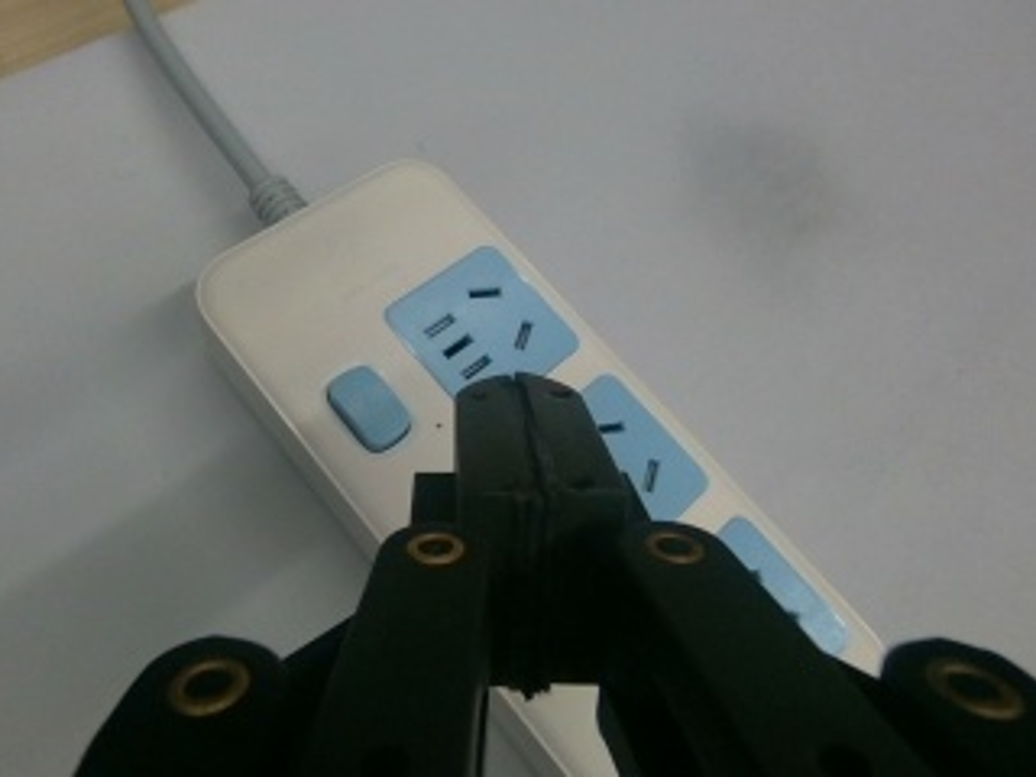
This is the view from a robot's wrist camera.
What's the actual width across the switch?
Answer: 13mm
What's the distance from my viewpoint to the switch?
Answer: 147mm
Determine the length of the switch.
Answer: 19mm
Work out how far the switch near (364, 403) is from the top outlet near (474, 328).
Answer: 31mm
